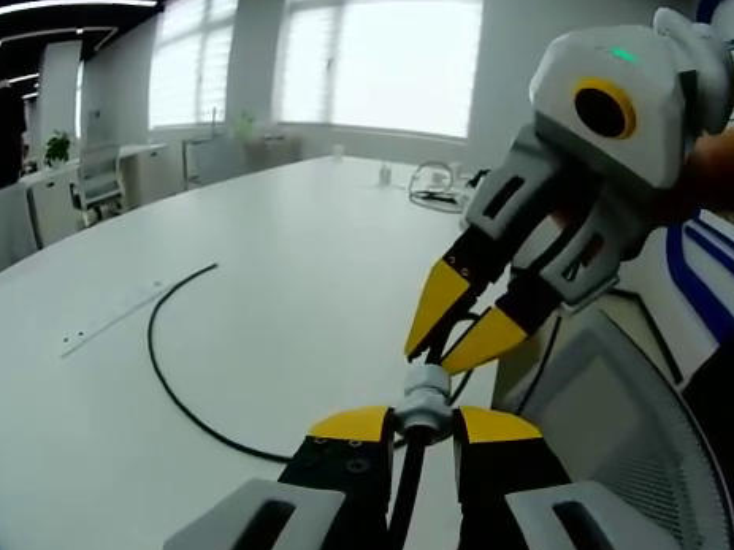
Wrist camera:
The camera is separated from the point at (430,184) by 1.46 m.
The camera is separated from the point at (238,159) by 1.76 m.
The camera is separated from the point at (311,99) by 2.73 m.
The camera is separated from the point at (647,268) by 1.92 m.
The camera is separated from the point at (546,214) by 0.15 m.
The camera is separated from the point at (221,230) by 0.85 m.
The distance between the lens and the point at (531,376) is 0.33 m.
